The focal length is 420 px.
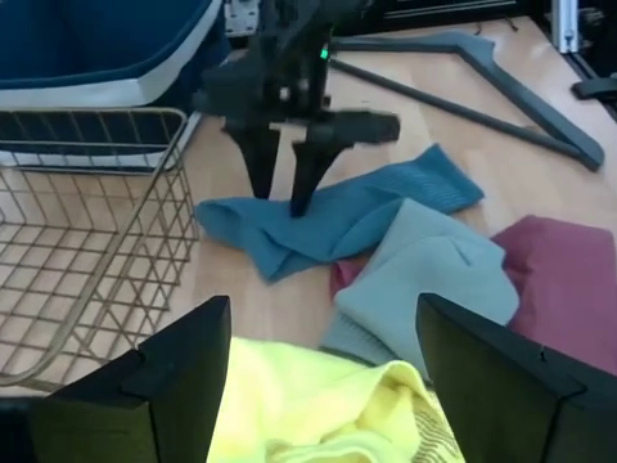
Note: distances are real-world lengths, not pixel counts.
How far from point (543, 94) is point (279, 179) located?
0.317m

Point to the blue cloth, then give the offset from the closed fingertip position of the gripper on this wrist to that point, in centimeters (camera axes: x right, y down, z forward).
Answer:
[343,220], offset (2.6, -2.9, 24.3)

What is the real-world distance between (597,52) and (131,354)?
79.0 cm

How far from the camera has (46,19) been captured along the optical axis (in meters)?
0.554

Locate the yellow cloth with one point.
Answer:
[316,412]

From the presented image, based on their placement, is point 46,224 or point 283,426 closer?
point 283,426

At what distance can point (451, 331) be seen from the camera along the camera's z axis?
0.089 m

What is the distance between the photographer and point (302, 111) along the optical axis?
0.317 m

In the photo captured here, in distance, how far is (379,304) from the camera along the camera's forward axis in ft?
0.917

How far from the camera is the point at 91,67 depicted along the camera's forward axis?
0.622 metres

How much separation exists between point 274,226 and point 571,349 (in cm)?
22.0

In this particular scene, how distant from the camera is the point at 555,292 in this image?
0.285 metres

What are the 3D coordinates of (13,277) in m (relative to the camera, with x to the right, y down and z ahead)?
(-0.284, 0.044, 0.379)

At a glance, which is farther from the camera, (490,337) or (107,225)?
(107,225)

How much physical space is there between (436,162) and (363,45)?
27.4cm

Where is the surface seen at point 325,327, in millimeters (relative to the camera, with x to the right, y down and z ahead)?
(13, 73, 319)

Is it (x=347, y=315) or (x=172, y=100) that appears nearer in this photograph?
(x=347, y=315)

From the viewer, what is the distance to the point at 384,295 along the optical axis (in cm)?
28.5

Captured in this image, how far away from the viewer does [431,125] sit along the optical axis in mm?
470
